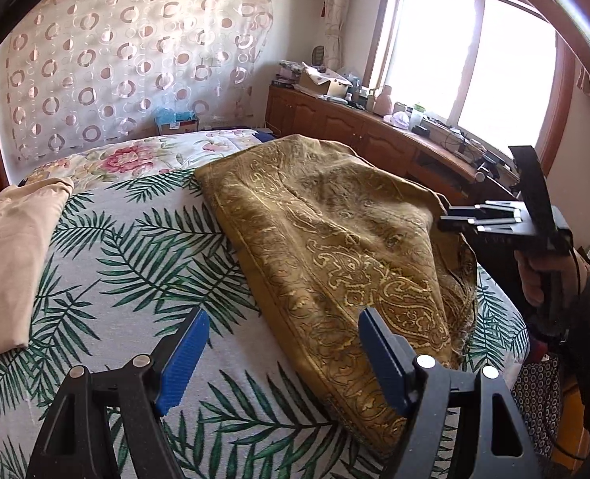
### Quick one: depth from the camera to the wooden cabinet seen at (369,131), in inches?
around 51.2 in

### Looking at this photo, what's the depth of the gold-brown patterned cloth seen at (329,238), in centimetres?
around 21.3 cm

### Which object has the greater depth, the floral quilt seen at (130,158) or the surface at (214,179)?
the floral quilt seen at (130,158)

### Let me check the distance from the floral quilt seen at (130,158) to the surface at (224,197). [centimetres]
around 94.5 cm

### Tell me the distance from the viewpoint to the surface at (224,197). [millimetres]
around 241 mm

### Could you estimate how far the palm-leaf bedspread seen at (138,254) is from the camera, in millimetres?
around 192 mm

